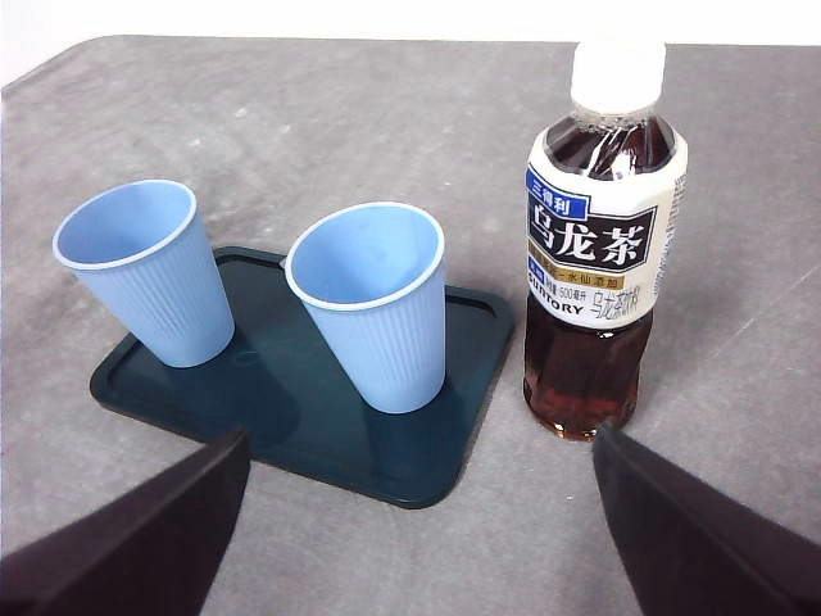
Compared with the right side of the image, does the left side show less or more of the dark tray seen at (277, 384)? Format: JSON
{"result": "more"}
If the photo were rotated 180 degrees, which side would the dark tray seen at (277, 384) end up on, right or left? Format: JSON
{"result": "right"}
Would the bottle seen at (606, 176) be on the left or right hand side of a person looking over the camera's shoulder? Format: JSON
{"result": "right"}
